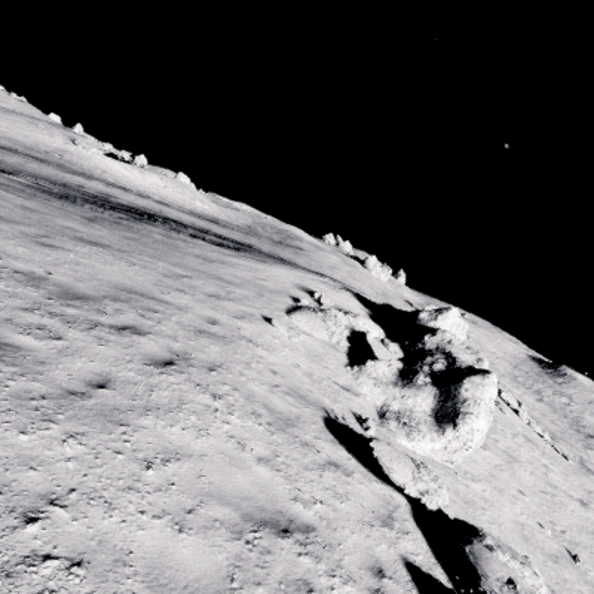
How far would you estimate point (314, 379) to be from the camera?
36.5 feet

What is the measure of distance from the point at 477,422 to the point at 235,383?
21.8 ft

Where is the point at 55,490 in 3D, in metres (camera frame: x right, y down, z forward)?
(-2.04, 1.63, 4.73)

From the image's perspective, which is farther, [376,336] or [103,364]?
[376,336]

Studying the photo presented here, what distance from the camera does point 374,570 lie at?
20.3 ft

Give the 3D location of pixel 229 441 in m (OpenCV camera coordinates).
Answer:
(-0.84, 1.89, 6.90)

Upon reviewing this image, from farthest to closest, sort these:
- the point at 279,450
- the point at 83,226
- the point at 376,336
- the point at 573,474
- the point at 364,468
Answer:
1. the point at 573,474
2. the point at 376,336
3. the point at 83,226
4. the point at 364,468
5. the point at 279,450

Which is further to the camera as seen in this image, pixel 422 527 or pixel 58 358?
pixel 422 527

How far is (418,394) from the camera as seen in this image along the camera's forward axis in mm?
12578

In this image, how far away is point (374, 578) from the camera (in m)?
6.04

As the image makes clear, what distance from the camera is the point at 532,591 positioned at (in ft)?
23.9

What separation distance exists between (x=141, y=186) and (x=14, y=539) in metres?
41.8

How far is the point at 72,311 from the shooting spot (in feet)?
26.8

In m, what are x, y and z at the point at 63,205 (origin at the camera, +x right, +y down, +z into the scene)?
(-7.13, -2.94, 15.63)

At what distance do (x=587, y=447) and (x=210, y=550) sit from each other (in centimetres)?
5255

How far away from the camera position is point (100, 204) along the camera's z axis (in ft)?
63.5

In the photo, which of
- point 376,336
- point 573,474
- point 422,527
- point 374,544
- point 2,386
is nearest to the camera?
point 2,386

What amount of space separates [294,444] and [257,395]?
3.65 feet

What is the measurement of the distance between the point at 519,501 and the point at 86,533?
486 inches

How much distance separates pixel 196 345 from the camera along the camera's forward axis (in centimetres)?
911

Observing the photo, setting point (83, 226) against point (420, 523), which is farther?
point (83, 226)

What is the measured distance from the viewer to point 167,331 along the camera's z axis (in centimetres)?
908

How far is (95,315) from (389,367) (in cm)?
789
